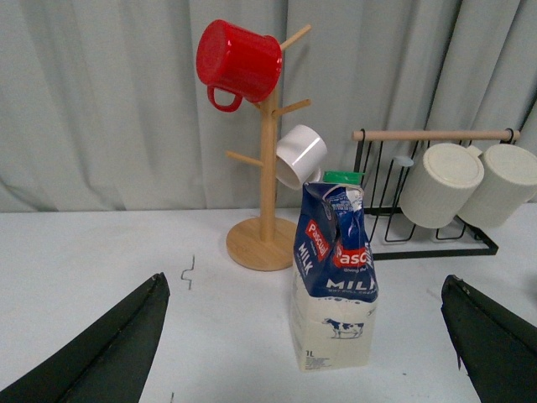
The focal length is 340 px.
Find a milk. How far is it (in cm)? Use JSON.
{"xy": [335, 286], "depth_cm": 28.8}
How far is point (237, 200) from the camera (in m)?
0.60
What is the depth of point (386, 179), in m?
0.57
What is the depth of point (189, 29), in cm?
43.4
